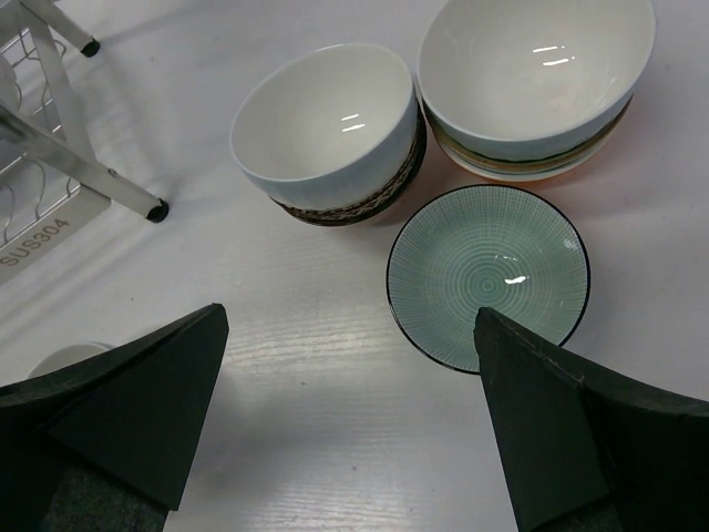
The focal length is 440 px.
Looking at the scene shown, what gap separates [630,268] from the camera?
0.280 meters

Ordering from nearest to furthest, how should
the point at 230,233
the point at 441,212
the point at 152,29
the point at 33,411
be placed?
the point at 33,411 < the point at 441,212 < the point at 230,233 < the point at 152,29

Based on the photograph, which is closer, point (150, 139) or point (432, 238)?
point (432, 238)

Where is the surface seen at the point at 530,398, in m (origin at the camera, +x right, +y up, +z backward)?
(0.038, -0.031, -0.100)

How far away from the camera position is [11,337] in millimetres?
417

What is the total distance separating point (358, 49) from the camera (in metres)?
0.277

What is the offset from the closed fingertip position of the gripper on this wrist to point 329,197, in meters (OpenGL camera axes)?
(-0.014, 0.056, -0.098)

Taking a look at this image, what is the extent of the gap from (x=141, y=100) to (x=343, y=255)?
0.301 m

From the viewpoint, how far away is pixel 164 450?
10.6 centimetres

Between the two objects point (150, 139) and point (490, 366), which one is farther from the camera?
point (150, 139)

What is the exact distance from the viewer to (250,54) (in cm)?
43.1

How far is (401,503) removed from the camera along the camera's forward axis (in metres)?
0.280

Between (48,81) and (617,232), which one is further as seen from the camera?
(48,81)

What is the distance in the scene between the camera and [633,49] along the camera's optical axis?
217mm

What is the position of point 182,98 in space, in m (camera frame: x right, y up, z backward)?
(-0.185, 0.170, -0.442)

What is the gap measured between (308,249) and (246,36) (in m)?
0.250

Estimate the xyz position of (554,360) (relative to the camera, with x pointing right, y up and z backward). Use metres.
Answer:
(0.042, -0.021, -0.095)

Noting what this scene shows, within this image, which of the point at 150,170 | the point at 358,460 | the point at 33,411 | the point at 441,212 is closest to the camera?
the point at 33,411

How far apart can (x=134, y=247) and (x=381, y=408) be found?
0.274 meters

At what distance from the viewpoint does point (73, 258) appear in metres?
0.423

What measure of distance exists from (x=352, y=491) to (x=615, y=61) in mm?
300

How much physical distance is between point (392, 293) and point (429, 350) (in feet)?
0.130

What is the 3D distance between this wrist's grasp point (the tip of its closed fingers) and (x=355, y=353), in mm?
174

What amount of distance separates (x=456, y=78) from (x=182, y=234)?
0.270 metres

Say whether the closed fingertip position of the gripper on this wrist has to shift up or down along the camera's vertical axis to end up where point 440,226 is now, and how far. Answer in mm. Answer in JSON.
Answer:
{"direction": "up", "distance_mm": 42}

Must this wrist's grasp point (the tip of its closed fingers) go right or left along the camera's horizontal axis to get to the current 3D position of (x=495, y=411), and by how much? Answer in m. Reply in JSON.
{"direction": "right", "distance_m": 0.044}

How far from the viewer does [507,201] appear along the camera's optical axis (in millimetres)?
258
